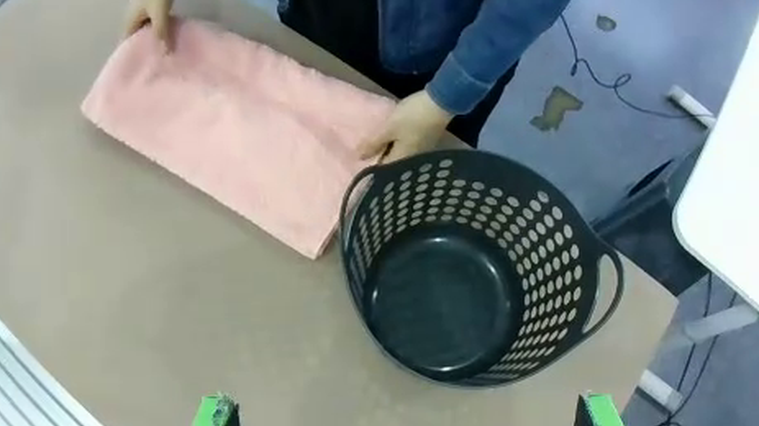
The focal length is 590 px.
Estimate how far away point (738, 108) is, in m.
0.90
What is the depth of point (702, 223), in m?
0.82
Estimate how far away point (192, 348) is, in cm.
71.1
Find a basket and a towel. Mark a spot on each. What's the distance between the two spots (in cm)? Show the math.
Basket: pixel (471, 262), depth ≈ 76.2 cm
Towel: pixel (253, 126), depth ≈ 76.3 cm
Gap in the image plane ≈ 33.8 cm
Depth gap = 76.3 - 76.2 = 0.1 cm
Straight-line distance = sqrt(gap in the image plane^2 + depth gap^2) = sqrt(33.8^2 + 0.1^2) = 33.8 cm
